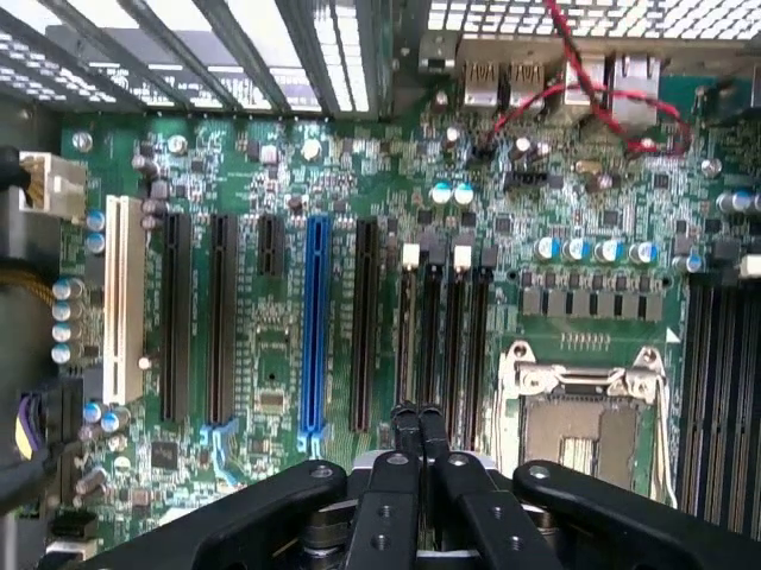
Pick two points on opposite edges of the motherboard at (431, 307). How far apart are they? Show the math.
Physical span ≈ 27.1 cm
Edges: (53, 334), (689, 290)
Span in the image = √((689 − 53)² + (334 − 290)²) = 638 px
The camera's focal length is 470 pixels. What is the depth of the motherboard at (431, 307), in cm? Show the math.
Distance = focal length × physical span ÷ span in the image = 470 × 27.1 ÷ 638 = 20.0 cm
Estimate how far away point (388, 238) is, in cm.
19.9
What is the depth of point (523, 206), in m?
0.198
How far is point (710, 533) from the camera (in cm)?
7.8
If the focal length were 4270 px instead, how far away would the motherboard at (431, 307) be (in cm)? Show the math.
Distance = focal length × physical span ÷ span in the image = 4270 × 27.1 ÷ 638 = 181.4 cm
